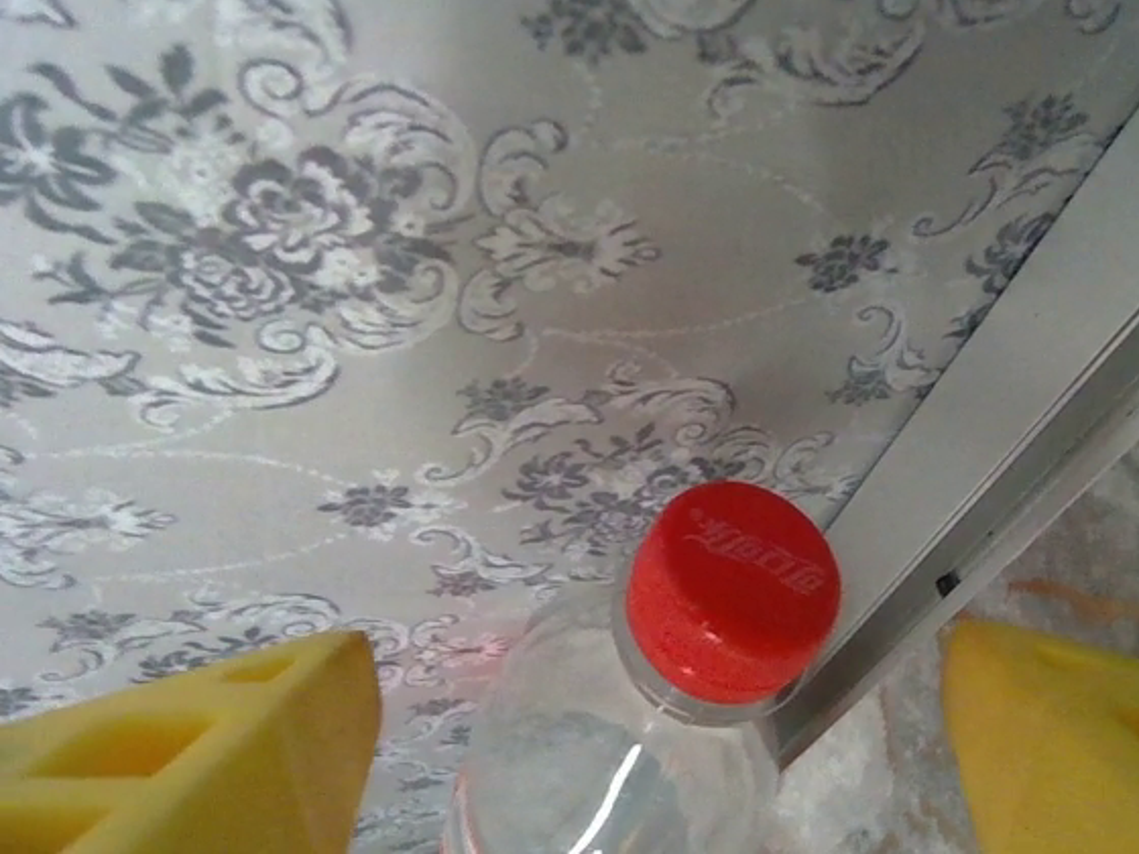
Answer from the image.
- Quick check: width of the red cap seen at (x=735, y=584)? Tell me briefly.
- Roughly 1.1 inches.
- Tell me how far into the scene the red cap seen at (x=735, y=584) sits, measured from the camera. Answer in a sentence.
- It's 4.3 inches away.
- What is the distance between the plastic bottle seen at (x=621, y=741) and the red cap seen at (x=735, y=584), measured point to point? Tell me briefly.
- Just about 2.6 inches.
